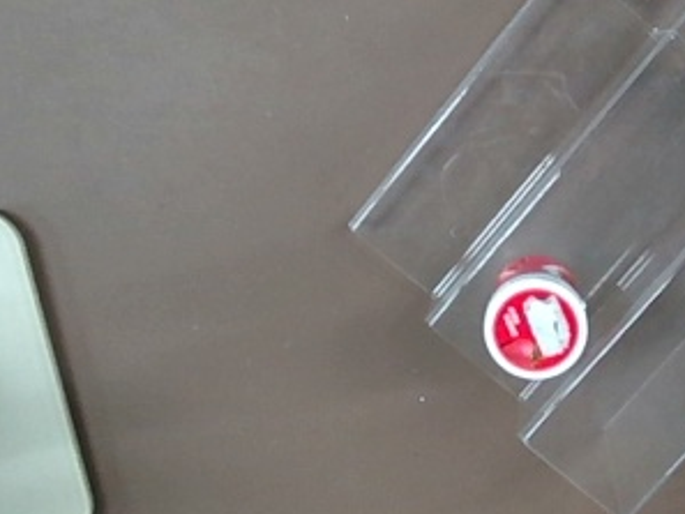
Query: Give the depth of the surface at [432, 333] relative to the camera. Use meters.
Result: 0.638 m
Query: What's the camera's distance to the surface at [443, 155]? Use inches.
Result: 24.3 in
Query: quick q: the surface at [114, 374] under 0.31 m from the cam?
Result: no
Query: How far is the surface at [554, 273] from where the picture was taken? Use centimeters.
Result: 43.3 cm
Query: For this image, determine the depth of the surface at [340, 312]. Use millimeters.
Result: 653 mm
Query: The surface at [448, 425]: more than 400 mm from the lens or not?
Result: yes
